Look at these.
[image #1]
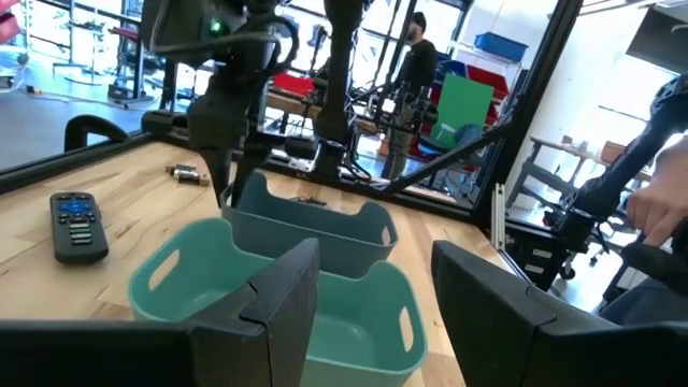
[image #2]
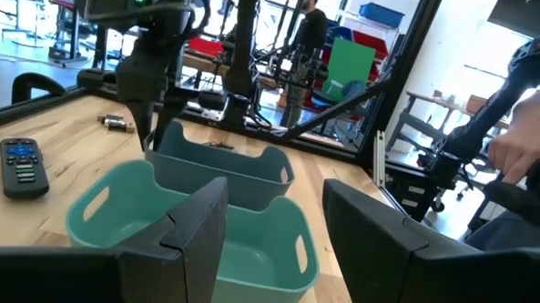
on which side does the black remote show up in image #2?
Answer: Left.
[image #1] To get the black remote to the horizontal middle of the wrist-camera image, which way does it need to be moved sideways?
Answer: Right.
